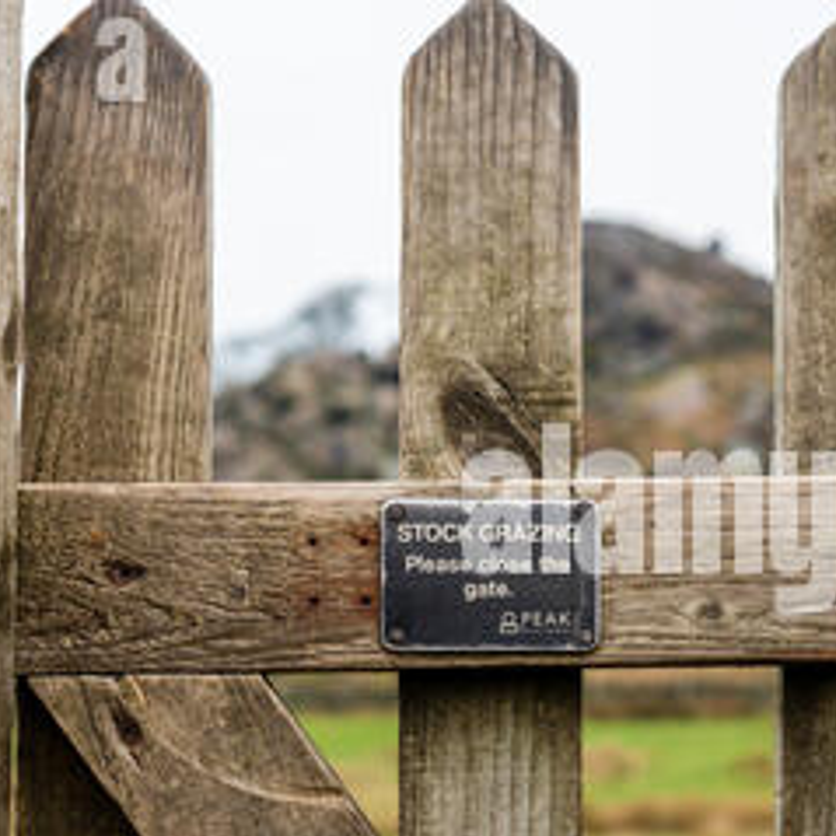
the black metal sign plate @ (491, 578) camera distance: 101.1 cm
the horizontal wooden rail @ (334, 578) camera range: 100.7 cm
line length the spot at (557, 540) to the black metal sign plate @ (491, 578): 3.7 cm
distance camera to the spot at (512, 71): 104.6 cm
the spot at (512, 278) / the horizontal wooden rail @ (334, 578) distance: 17.2 cm
